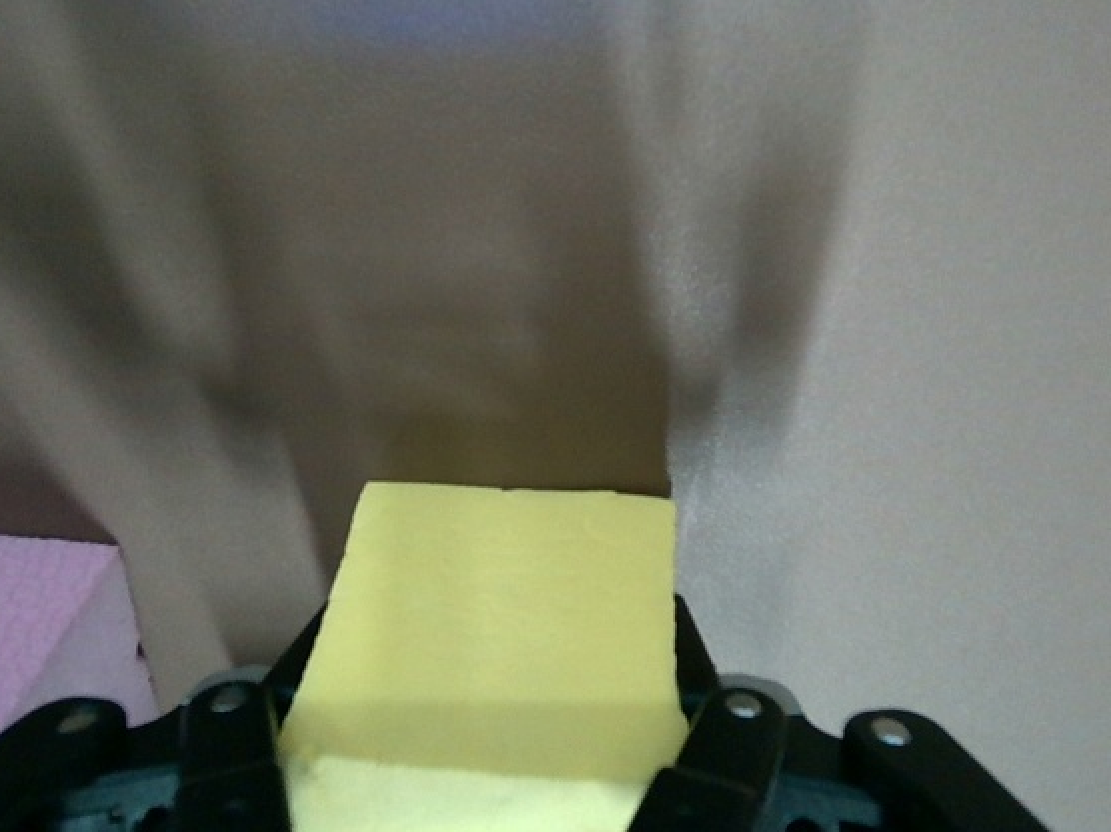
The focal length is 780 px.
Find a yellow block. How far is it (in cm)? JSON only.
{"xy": [501, 633], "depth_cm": 12.3}
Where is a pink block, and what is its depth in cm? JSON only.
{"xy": [11, 641], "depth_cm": 14.5}
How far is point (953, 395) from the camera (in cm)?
14.4
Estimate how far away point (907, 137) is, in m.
0.12
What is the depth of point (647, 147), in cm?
12.1
